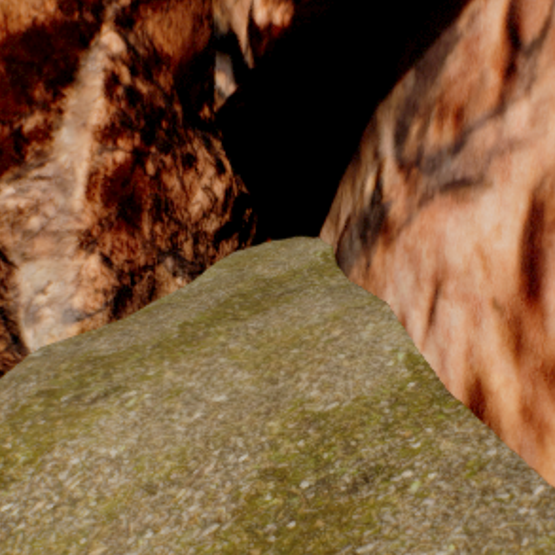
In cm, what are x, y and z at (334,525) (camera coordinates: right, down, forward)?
(41, 176, 409)

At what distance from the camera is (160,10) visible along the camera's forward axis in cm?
839

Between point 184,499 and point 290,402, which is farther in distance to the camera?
point 290,402

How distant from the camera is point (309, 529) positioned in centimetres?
414

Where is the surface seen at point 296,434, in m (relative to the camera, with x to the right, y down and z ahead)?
(0.17, 1.39, 5.15)

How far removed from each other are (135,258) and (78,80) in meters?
2.37

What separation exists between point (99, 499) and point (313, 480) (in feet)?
6.12

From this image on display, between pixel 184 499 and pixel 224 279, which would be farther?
pixel 224 279

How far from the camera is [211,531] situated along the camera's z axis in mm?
4403

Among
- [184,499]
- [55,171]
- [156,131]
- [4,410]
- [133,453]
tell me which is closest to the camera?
[184,499]

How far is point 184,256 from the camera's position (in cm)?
983

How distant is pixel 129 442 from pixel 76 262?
3.28 metres

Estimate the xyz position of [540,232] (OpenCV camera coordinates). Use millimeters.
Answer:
(1876, -305, 4243)

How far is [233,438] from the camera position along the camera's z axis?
5291 mm

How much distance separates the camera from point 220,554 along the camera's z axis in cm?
419

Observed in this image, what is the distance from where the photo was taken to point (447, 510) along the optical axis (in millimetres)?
3878

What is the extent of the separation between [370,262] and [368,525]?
4.22 meters

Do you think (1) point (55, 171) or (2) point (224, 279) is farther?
(2) point (224, 279)

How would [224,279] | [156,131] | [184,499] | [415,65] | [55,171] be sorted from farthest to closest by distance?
[224,279], [156,131], [55,171], [415,65], [184,499]

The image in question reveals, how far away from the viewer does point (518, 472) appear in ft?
13.1

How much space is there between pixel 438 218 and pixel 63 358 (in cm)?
471

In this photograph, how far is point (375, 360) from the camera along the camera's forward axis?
5917 mm

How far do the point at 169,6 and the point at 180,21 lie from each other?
1.00 ft
